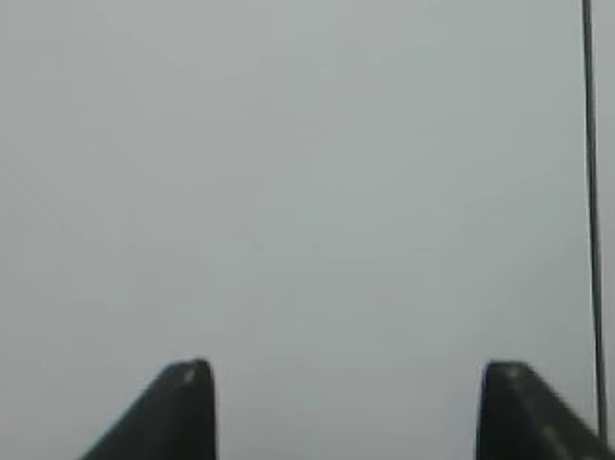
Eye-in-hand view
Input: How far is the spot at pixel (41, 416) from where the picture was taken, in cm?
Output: 49.4cm.
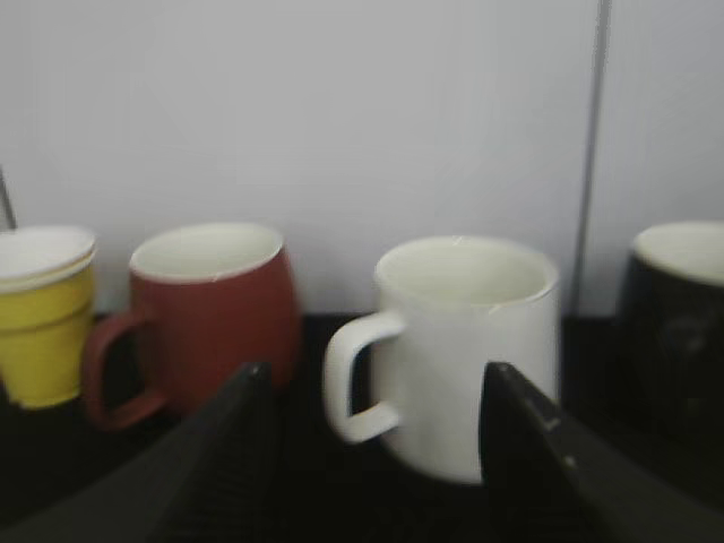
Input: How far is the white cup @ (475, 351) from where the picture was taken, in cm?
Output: 21.8cm.
